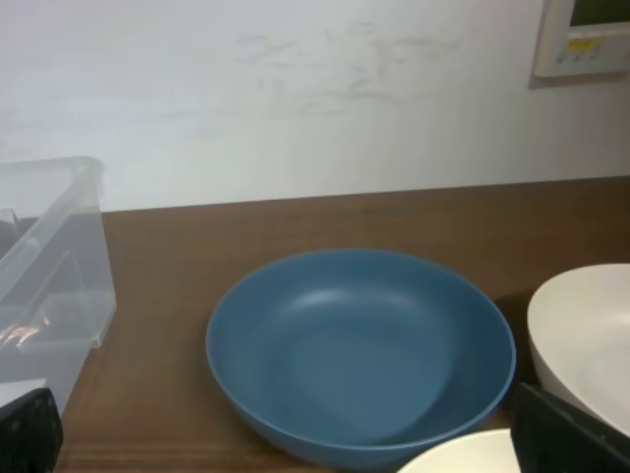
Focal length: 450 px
[request] Using clock directions with 12 straight ahead, is the white plate at 626,319 nearer 9 o'clock or 3 o'clock for someone behind the camera facing the same way?
A. 3 o'clock
B. 9 o'clock
[reply] A
[request] Pushing it away from the image centre, which direction does the white plate at 626,319 go: left or right?
A. right
B. left
[reply] A
